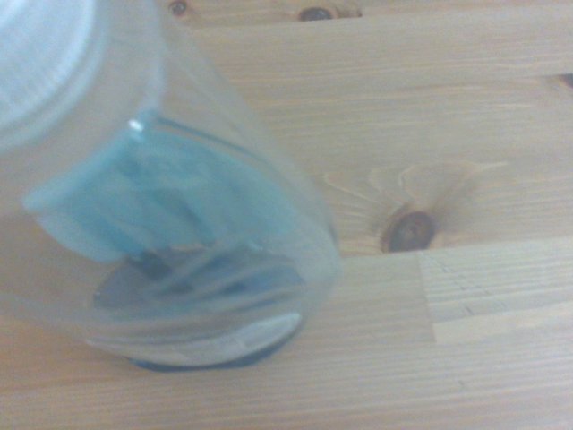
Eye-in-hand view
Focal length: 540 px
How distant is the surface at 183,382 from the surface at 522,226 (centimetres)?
19.0 cm
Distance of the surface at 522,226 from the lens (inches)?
11.3 in
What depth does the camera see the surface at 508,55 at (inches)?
12.5 in
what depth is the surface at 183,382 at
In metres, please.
0.260 m
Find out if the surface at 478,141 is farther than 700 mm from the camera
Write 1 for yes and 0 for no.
0
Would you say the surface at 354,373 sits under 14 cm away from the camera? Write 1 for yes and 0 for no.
0
